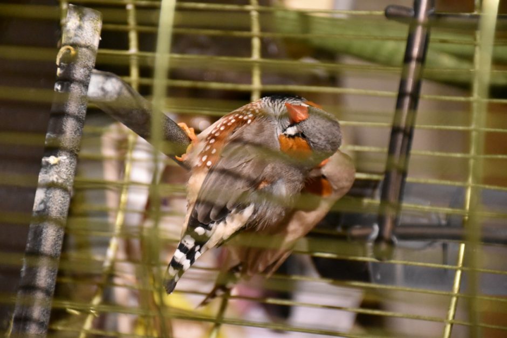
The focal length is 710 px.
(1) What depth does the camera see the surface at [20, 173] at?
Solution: 12.9 in.
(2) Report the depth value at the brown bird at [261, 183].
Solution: 10.4 in.
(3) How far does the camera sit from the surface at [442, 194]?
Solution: 14.3 in.
